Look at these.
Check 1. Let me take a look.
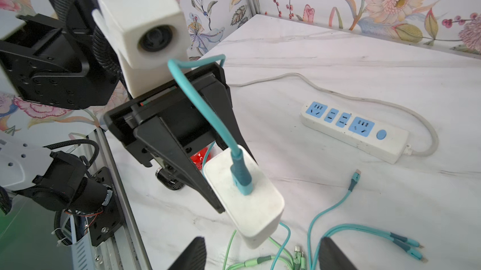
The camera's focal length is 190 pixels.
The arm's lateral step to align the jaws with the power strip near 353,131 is sixteen centimetres right.
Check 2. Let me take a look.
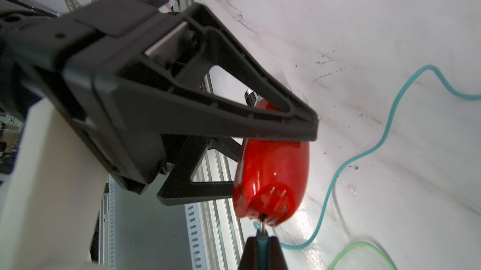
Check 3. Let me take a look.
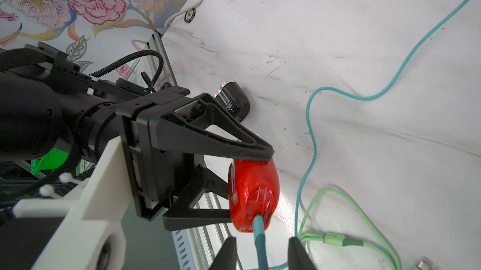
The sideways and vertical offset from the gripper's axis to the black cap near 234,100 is five centimetres left and one centimetre up.
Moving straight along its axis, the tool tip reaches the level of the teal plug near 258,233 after two centimetres.
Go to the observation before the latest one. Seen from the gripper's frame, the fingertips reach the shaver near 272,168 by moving zero centimetres right, four centimetres up and one centimetre forward.
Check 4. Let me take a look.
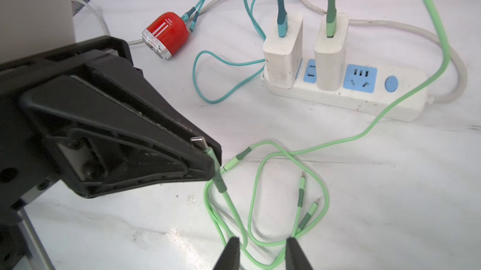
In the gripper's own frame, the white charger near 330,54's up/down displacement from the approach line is eight centimetres up.
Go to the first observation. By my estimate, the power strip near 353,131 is thirty-four centimetres from the camera.
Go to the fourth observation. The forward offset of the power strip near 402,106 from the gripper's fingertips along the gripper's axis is fourteen centimetres.
